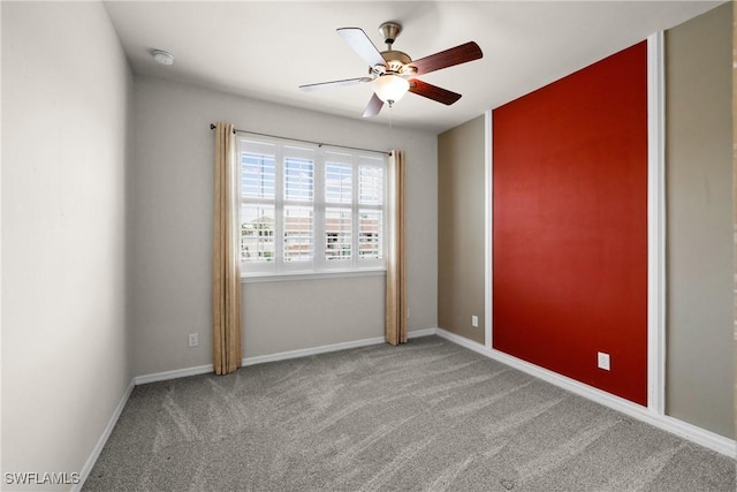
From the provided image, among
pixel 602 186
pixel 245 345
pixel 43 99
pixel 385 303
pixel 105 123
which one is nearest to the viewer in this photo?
pixel 43 99

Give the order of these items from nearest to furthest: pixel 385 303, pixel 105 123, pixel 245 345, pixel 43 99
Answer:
pixel 43 99 → pixel 105 123 → pixel 245 345 → pixel 385 303

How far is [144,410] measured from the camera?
2.43 m

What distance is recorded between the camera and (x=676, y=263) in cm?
220

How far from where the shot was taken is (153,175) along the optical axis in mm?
2916

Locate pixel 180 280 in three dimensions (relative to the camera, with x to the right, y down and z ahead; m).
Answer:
(-1.71, 0.31, 3.02)

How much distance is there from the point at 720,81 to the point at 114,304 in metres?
4.14

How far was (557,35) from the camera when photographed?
2287 mm

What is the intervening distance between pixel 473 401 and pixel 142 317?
288cm

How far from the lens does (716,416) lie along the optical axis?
2018 millimetres

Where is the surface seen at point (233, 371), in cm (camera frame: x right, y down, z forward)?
(-128, 119, 314)

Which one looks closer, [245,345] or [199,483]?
[199,483]

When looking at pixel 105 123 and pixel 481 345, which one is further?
pixel 481 345

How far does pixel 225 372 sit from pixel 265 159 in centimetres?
211

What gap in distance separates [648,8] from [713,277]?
168 cm

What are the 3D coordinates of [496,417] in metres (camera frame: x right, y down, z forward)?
(0.91, 1.22, 2.36)

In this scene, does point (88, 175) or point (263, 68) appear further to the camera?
point (263, 68)

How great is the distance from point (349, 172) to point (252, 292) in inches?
67.3

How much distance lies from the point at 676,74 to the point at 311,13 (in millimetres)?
2402

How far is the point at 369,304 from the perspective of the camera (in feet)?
13.0

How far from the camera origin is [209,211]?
10.2ft

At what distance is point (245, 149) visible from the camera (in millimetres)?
3332

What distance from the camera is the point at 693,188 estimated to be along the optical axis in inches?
83.4
